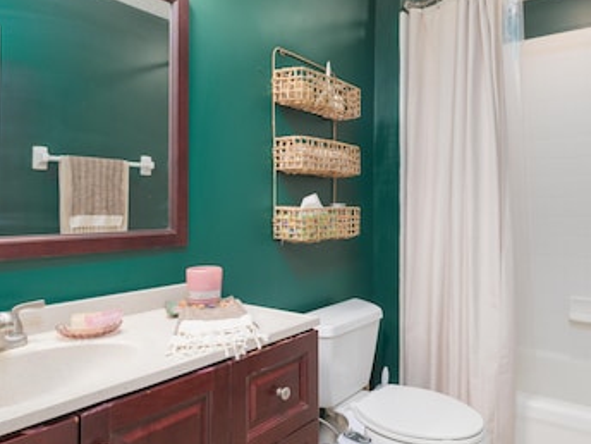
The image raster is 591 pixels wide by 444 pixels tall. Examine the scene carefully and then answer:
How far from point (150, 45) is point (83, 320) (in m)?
0.80

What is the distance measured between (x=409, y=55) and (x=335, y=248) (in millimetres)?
1023

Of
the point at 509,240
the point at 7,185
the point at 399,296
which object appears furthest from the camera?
the point at 399,296

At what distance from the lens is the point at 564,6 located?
2304mm

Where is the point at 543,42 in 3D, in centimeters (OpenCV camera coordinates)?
(147, -107, 240)

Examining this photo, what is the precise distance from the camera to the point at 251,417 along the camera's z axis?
111 cm

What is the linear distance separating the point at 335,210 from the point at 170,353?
3.18 ft

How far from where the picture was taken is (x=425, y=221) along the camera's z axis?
205 centimetres

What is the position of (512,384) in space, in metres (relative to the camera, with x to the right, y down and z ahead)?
(0.96, 0.71, 1.84)

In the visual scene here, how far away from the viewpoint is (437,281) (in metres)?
2.02

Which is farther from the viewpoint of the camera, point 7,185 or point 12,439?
point 7,185

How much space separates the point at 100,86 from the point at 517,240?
1.68 metres

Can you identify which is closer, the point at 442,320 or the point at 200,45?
the point at 200,45

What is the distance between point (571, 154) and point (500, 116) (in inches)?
33.0

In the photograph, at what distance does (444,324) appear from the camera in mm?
2022

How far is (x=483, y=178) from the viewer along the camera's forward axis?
6.10 feet

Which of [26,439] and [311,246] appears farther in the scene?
[311,246]

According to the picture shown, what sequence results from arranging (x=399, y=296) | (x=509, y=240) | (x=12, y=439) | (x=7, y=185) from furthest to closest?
(x=399, y=296), (x=509, y=240), (x=7, y=185), (x=12, y=439)

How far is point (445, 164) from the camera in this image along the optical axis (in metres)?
1.97

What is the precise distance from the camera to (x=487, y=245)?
186 centimetres

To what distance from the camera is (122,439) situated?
88cm

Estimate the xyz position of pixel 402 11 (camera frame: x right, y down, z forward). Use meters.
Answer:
(0.55, -1.06, 2.14)

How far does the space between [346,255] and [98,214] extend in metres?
1.11
